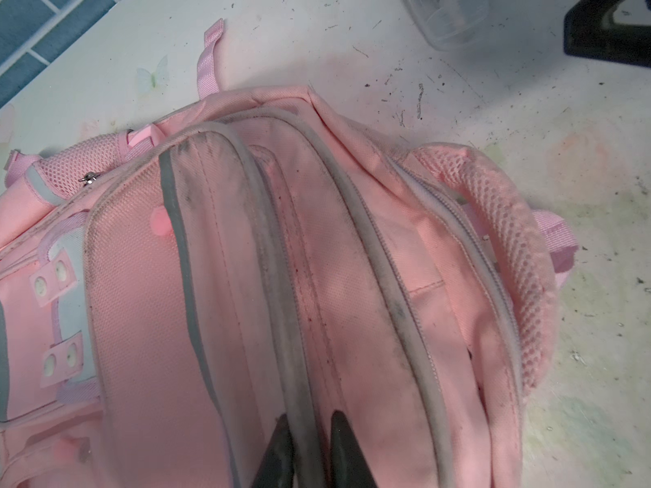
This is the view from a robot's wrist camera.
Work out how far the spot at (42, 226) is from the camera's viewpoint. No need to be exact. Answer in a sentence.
The distance from the camera to the spot at (42, 226) comes out to 8 inches.
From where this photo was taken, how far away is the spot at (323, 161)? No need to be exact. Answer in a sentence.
From the lens, the spot at (323, 161) is about 5 inches away.
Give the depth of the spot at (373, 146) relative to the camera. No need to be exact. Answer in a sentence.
In camera coordinates, the spot at (373, 146) has a depth of 6 inches.
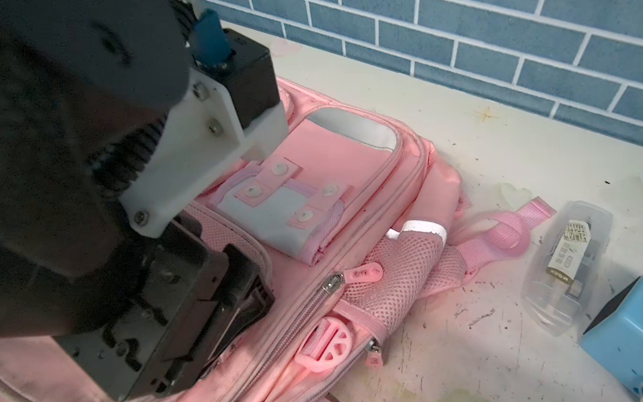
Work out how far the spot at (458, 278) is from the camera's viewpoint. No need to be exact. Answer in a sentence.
The distance from the camera to the spot at (458, 278) comes out to 10 inches.
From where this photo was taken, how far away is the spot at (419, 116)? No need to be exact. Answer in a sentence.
From the lens, the spot at (419, 116) is about 17 inches away.
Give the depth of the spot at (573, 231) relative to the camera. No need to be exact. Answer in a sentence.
In camera coordinates, the spot at (573, 231) has a depth of 10 inches.
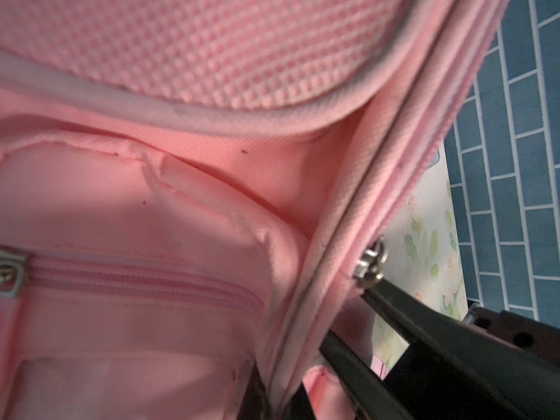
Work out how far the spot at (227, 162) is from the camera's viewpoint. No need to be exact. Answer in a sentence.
The distance from the camera to the spot at (227, 162) comes out to 3 inches.
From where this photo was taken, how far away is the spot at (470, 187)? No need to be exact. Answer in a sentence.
From the lens, the spot at (470, 187) is about 21 inches away.
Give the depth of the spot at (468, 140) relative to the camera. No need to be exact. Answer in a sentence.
In camera coordinates, the spot at (468, 140) has a depth of 21 inches.
